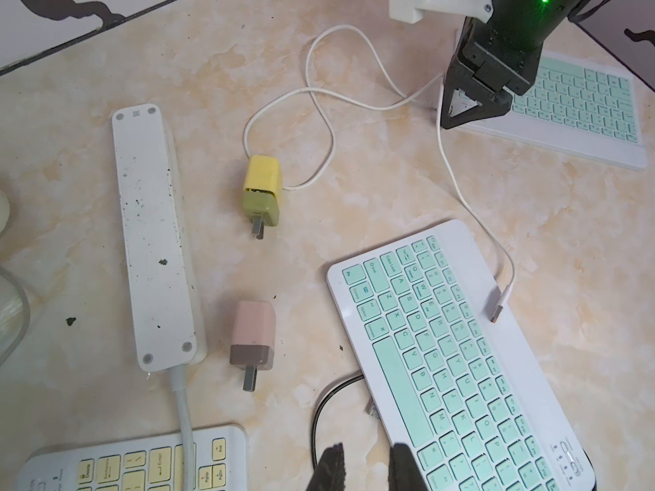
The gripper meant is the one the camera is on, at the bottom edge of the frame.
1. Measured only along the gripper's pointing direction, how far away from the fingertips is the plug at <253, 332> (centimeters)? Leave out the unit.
13.5
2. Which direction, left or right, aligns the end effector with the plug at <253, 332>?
left
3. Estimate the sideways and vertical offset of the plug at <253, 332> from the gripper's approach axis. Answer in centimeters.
7.9 left; 5.1 down
